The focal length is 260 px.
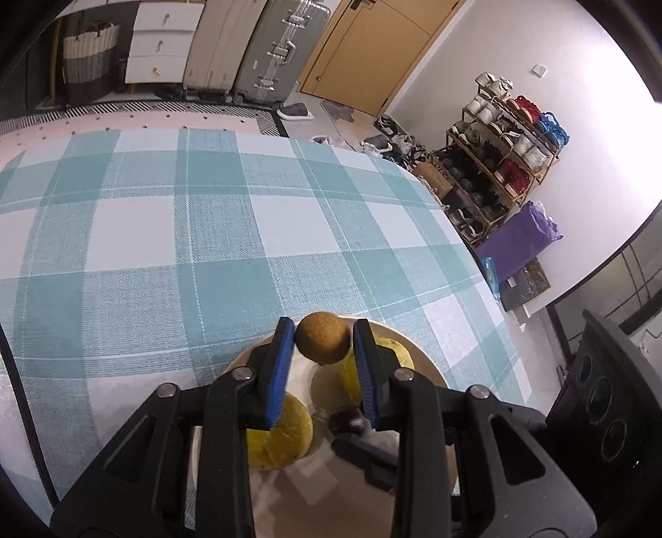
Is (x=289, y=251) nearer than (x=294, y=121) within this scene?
Yes

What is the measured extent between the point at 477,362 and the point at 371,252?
0.218 metres

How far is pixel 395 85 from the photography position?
2113mm

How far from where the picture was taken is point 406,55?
1787 mm

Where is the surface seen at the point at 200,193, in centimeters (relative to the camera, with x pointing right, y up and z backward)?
(-12.9, 6.8, -23.6)

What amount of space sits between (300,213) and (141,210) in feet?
0.571

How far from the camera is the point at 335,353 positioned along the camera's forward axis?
10.9 cm

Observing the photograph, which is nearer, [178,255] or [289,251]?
[178,255]

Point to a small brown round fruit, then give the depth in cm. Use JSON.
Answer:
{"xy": [323, 337], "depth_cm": 10.8}

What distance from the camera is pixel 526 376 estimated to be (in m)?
0.322

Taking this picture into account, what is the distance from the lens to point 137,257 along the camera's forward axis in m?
0.170

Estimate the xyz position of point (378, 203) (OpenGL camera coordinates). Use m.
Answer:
(0.083, 0.086, -0.379)

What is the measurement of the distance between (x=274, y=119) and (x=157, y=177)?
1.494 m

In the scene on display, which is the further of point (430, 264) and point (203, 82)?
point (203, 82)

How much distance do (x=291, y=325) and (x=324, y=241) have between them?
0.179 metres

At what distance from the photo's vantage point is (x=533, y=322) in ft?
5.515

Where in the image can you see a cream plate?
[430, 373]

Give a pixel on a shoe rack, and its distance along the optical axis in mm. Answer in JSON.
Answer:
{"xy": [497, 166], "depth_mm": 1393}

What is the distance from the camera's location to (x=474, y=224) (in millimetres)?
1615

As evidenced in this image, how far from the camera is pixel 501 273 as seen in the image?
4.744ft
